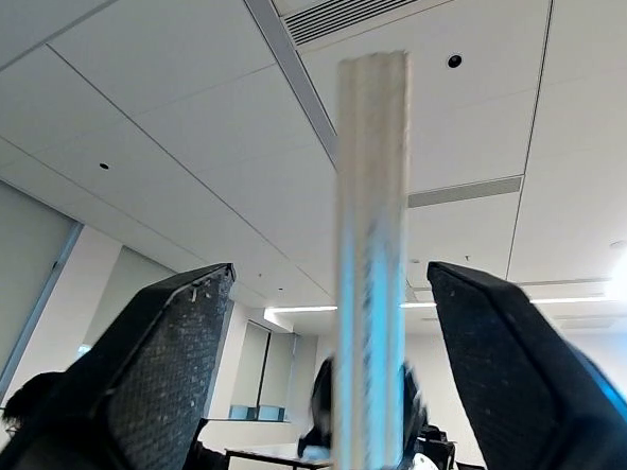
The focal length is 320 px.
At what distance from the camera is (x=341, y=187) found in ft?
0.319

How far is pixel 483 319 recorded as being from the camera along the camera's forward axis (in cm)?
6.8

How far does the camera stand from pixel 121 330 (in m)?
0.062

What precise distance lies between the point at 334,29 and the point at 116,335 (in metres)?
1.506

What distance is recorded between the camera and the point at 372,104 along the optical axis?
0.097 m

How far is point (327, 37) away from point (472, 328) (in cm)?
151.1

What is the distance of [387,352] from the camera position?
0.306 ft

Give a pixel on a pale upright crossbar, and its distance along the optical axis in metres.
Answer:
(373, 240), 0.095 metres

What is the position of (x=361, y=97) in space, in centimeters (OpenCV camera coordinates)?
(1.4, -4.1, 9.8)

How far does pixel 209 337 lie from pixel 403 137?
79 mm

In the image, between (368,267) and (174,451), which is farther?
(368,267)

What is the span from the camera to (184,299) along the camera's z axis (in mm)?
73

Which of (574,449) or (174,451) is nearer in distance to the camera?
(574,449)

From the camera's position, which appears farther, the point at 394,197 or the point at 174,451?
the point at 394,197

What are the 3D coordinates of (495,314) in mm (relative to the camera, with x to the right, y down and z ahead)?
(37, 16, 64)

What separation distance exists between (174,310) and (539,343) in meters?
0.071

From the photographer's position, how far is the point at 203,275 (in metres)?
0.084

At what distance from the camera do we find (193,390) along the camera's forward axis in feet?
0.249
